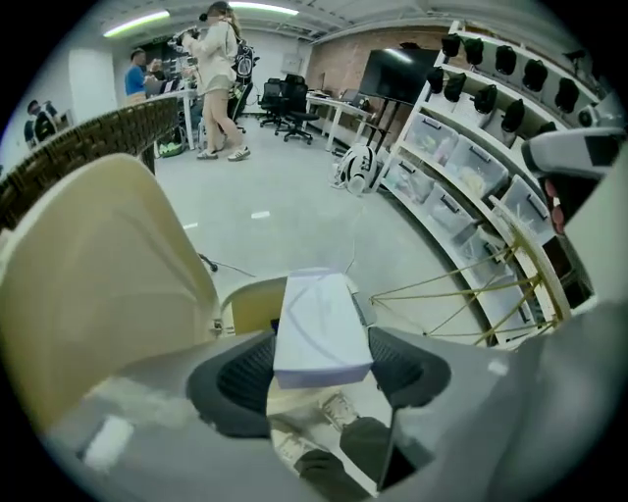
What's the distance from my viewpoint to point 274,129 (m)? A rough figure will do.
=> approx. 2.3 m
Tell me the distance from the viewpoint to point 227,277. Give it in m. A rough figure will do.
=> approx. 0.6 m
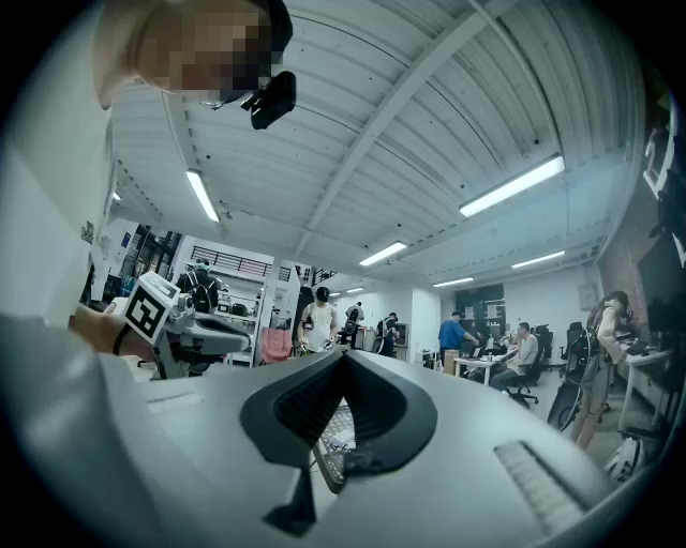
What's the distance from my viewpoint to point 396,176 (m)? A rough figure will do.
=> approx. 1.6 m
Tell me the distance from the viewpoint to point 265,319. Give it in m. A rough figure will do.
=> approx. 3.5 m
